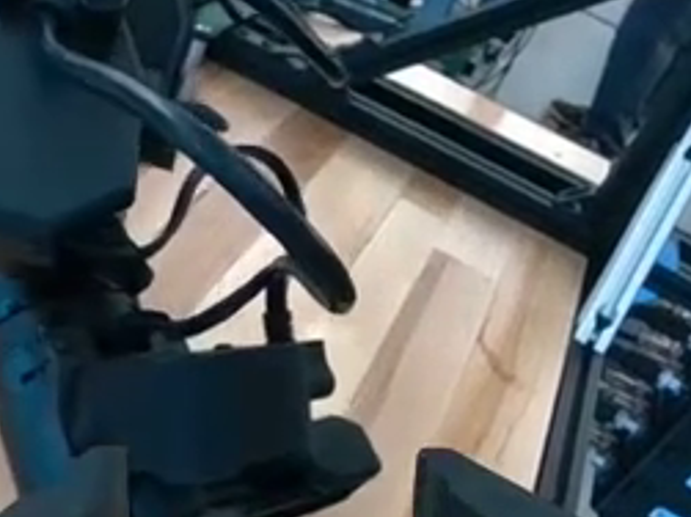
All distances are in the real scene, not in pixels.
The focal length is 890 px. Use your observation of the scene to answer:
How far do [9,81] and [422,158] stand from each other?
1.424 feet

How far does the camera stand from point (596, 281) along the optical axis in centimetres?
61.3

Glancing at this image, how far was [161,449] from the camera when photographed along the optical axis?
0.228m

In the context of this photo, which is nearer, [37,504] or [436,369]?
[37,504]

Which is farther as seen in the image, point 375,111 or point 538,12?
point 375,111

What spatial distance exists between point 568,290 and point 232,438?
0.396 metres

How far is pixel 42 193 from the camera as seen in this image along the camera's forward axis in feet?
0.735

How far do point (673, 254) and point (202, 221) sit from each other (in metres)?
0.328

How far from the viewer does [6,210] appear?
0.722 ft

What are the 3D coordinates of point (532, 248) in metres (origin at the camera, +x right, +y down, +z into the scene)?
(0.119, -0.005, 0.615)

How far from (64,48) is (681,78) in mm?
430

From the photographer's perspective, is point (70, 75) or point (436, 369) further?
point (436, 369)

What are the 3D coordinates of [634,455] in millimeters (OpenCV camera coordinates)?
(209, 146, 686)

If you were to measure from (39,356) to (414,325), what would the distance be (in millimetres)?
282

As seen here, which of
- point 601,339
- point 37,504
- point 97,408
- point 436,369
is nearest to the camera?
point 37,504

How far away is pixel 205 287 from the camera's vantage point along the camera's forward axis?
0.446m

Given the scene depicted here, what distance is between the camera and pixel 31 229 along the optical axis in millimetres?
222

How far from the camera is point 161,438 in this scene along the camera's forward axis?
8.96 inches

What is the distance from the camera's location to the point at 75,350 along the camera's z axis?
0.239 metres

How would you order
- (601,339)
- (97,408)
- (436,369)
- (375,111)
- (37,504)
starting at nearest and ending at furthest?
1. (37,504)
2. (97,408)
3. (436,369)
4. (601,339)
5. (375,111)

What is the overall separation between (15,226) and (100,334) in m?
0.041

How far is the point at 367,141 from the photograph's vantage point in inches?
25.48

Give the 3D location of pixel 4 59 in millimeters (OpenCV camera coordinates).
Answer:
(-93, -55, 236)
